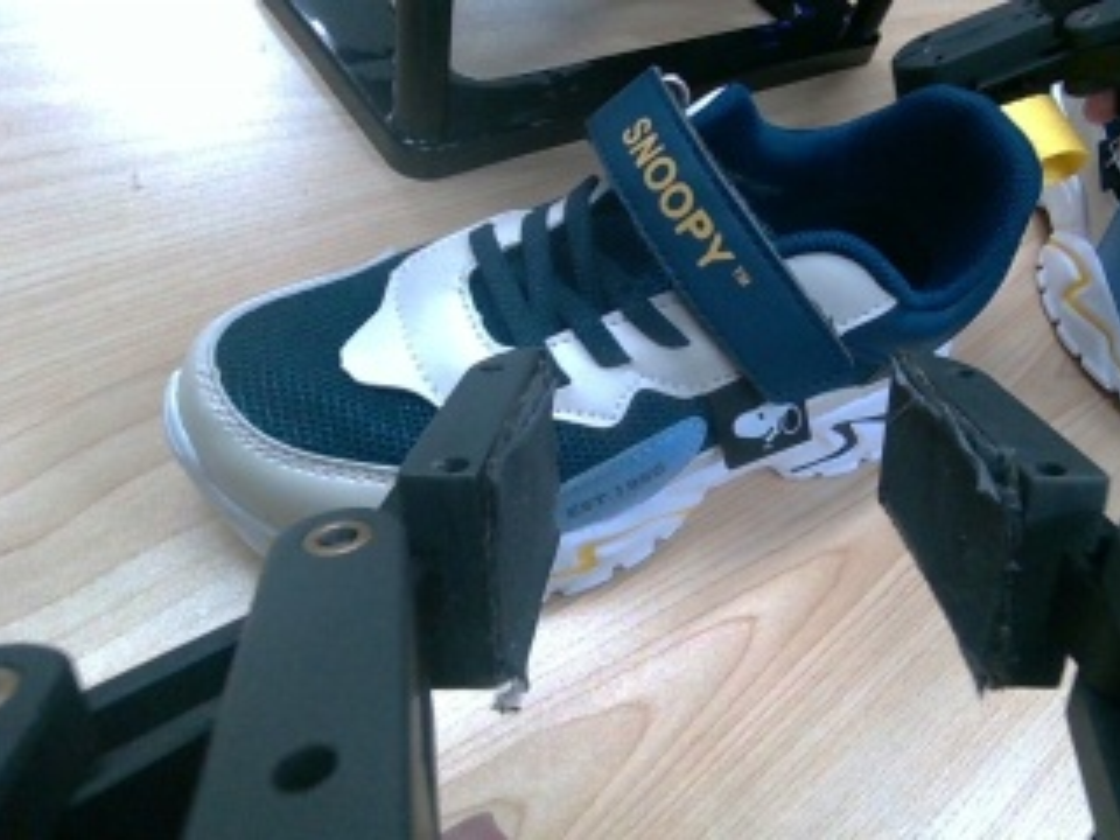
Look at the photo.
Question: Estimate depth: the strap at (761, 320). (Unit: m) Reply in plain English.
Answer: The estimated depth of the strap at (761, 320) from the camera is 0.157 meters.

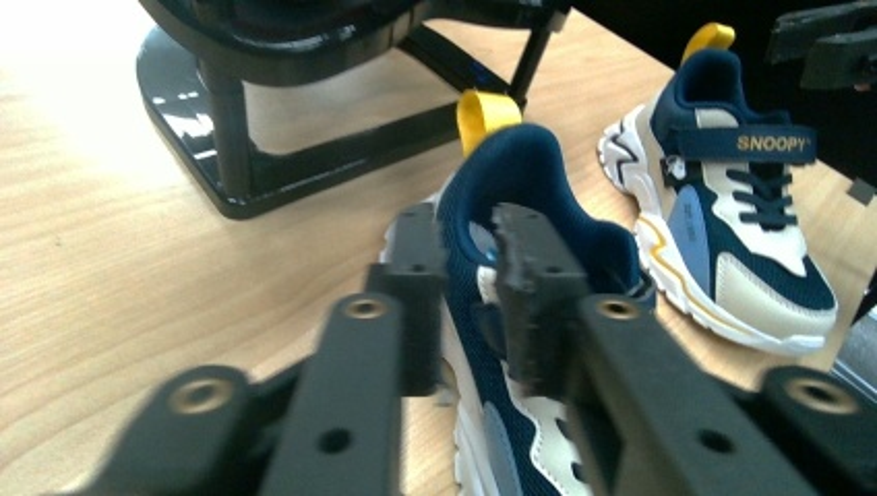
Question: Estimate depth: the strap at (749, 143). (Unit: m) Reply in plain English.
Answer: The estimated depth of the strap at (749, 143) from the camera is 0.261 meters.

